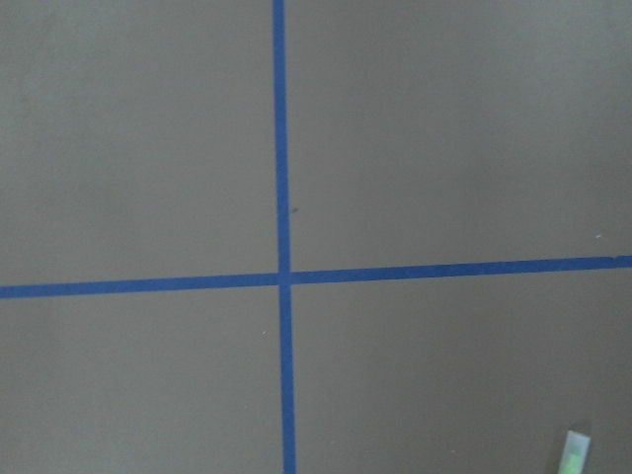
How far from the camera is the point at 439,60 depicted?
0.387m

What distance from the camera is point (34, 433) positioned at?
0.366 meters

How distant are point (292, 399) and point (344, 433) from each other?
0.160 feet

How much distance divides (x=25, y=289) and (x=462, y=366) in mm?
361

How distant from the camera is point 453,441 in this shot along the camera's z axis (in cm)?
36.6

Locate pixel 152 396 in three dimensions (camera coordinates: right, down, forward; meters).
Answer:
(-0.131, 0.127, 0.368)

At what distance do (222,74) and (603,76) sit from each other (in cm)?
32.2

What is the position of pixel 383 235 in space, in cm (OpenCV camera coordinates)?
(5.6, -0.3, 37.7)

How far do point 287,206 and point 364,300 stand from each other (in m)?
0.100

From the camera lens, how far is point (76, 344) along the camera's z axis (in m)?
0.370

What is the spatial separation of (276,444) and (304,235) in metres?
0.169

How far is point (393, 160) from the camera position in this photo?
15.01 inches

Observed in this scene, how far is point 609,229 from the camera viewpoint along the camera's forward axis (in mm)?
377

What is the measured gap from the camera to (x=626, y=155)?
1.253 feet

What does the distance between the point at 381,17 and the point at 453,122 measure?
0.359ft

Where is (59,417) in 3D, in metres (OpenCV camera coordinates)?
(-0.206, 0.143, 0.367)

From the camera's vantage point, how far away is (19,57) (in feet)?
1.269

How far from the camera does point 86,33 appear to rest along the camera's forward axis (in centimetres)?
38.8
